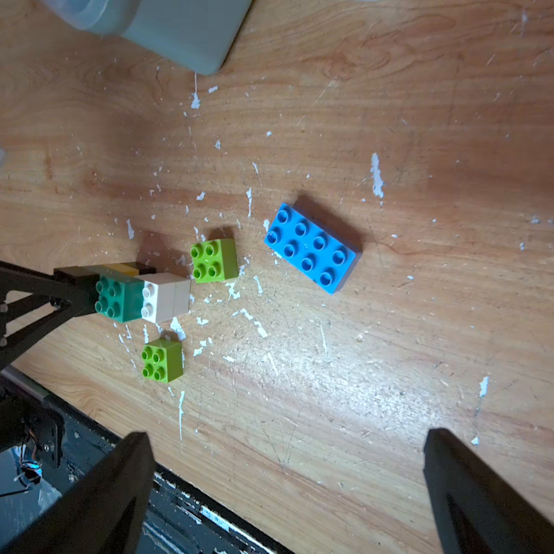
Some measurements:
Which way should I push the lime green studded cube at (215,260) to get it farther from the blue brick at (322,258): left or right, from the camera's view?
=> Left.
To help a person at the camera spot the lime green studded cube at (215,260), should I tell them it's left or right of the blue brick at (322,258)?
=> Left.
